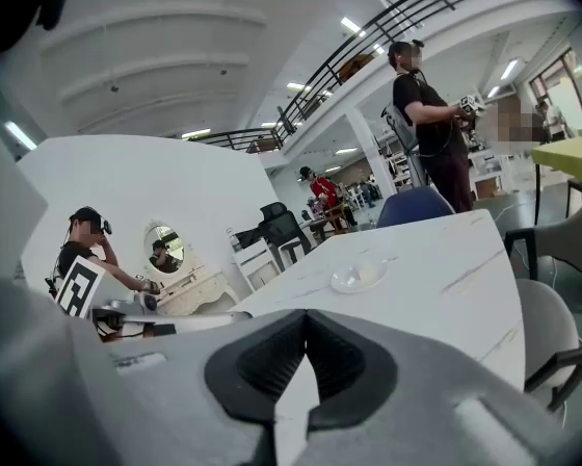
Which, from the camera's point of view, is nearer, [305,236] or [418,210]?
[418,210]

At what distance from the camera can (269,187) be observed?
92.33 inches

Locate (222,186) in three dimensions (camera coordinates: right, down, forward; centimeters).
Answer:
(-92.4, -61.6, 200.5)

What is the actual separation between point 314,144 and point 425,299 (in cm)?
427.3

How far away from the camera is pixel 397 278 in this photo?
28.2cm

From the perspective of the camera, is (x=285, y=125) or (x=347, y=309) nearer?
(x=347, y=309)

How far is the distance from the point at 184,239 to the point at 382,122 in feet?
16.89

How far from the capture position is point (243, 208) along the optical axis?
208.7cm

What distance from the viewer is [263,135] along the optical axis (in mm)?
4043

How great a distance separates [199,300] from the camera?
1358 mm

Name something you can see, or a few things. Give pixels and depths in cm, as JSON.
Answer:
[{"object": "plate", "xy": [358, 273], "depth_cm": 37.9}]

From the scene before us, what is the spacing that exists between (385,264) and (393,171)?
10.480 feet

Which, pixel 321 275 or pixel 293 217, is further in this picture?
pixel 293 217

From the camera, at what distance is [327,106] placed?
2554mm

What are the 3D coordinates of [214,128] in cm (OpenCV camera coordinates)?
(-308.7, -406.2, 524.1)

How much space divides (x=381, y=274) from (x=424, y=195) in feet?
2.10

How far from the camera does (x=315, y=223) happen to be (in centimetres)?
179.5

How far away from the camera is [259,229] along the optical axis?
1697 mm
